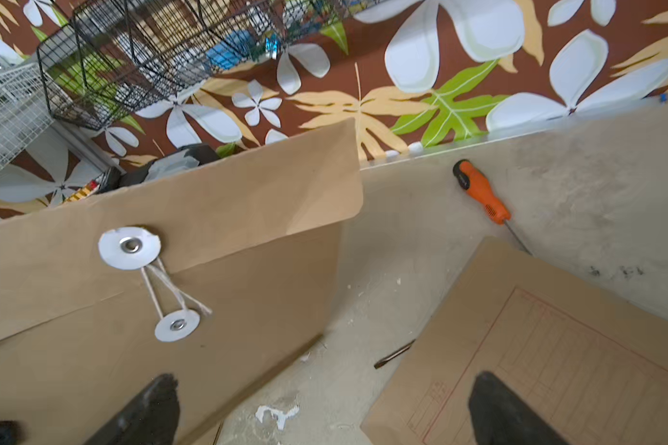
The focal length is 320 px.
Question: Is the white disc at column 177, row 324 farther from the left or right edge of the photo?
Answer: Right

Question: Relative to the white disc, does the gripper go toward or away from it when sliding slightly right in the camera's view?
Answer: Away from

